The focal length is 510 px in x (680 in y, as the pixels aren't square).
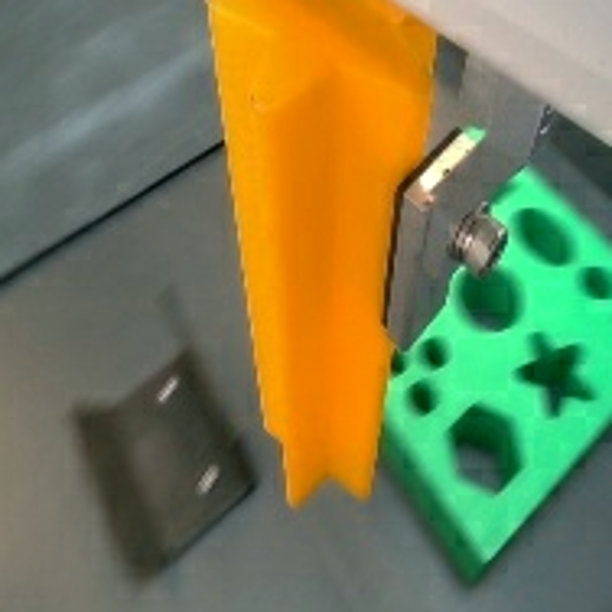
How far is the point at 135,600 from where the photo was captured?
372 millimetres

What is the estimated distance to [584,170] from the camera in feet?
1.71

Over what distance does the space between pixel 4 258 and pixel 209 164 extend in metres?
0.22

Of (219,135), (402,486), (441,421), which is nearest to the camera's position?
(441,421)

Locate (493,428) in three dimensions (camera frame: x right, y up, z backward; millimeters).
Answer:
(143, -70, -380)

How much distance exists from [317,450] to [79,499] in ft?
0.94

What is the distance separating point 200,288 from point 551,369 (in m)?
0.32

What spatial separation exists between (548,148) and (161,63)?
0.42 metres

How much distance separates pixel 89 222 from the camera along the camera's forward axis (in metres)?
0.54

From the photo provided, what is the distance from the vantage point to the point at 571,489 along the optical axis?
0.39 meters

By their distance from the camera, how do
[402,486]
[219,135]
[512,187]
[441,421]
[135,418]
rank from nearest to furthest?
[441,421]
[402,486]
[135,418]
[512,187]
[219,135]

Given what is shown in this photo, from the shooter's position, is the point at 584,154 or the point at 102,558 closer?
the point at 102,558

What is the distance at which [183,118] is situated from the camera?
56.6cm

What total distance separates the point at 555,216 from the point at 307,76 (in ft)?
1.31

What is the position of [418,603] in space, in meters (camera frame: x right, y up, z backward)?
(0.081, -0.162, -0.357)

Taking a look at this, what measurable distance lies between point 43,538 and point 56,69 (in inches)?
13.61

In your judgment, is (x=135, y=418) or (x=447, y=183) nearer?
(x=447, y=183)

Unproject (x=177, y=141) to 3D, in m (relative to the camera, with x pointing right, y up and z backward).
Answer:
(-0.140, 0.135, -0.564)

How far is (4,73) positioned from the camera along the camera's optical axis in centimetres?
51.0

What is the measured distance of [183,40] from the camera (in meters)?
0.56

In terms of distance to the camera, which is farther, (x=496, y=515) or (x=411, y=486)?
(x=411, y=486)

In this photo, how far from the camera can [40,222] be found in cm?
52.3

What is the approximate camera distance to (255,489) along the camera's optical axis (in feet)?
1.32
